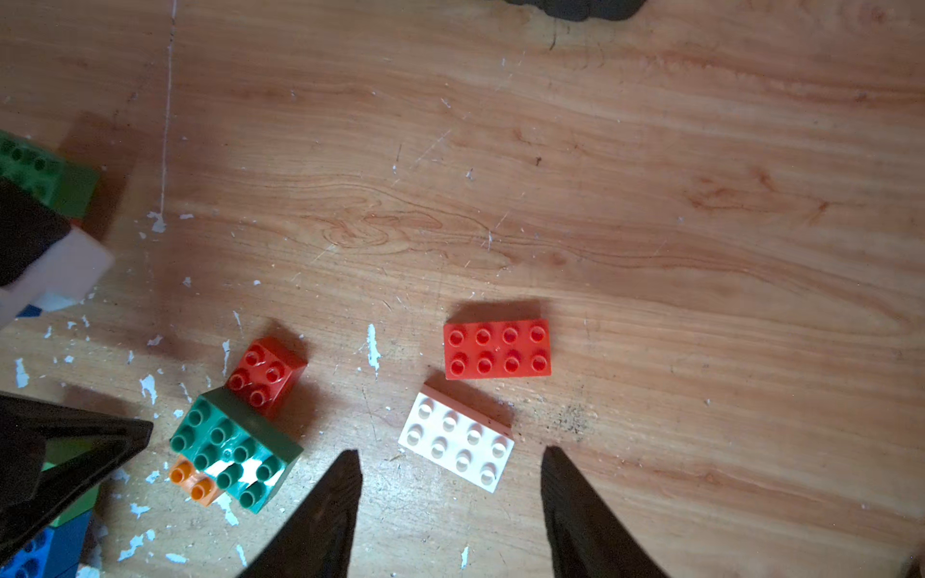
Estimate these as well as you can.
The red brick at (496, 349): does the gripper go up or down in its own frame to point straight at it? Down
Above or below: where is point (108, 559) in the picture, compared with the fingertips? Below
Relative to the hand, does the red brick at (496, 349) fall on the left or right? Right
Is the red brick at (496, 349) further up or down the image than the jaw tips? Up
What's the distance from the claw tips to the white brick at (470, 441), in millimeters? 105 millimeters
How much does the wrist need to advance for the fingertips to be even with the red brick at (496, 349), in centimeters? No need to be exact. 10 centimeters
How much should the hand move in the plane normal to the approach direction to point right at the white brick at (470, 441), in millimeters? 9 millimeters to the right and 77 millimeters down
